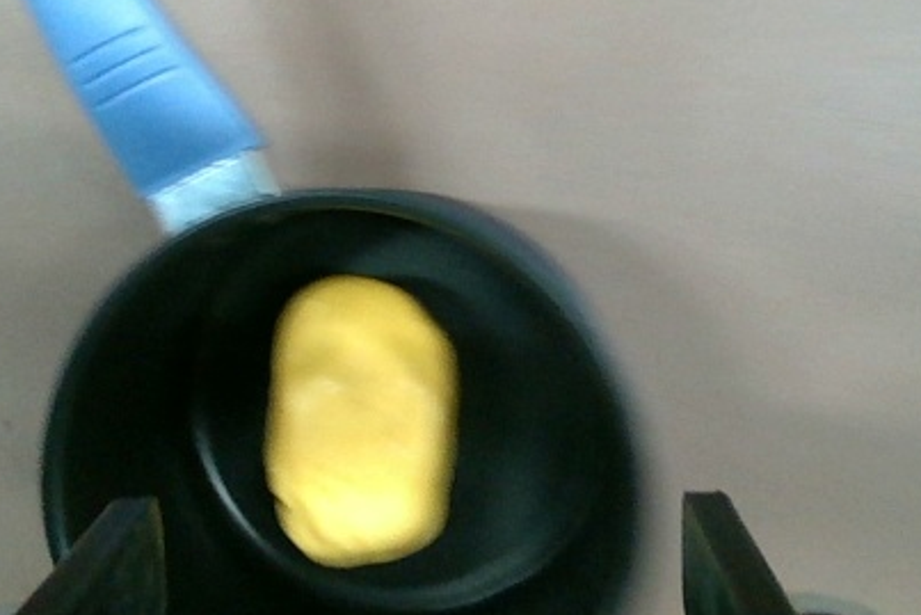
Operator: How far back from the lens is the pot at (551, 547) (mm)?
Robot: Depth: 301 mm.
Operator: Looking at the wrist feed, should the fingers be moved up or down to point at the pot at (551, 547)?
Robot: The gripper should go down.
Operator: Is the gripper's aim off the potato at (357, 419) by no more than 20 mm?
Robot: no
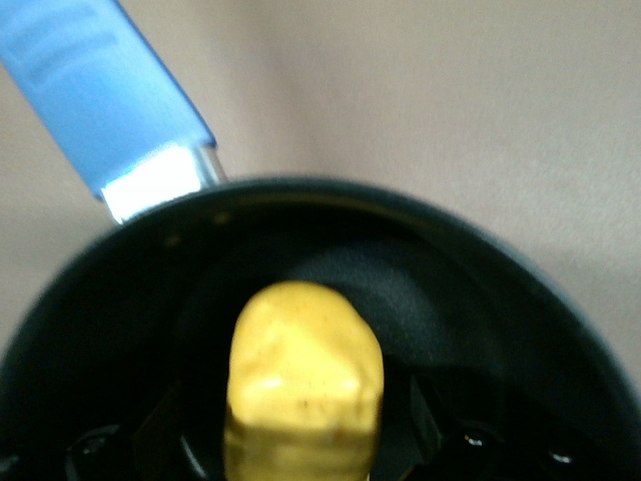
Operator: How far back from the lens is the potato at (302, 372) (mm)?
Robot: Depth: 123 mm.
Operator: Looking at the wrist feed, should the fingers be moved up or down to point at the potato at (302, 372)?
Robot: The gripper should go up.
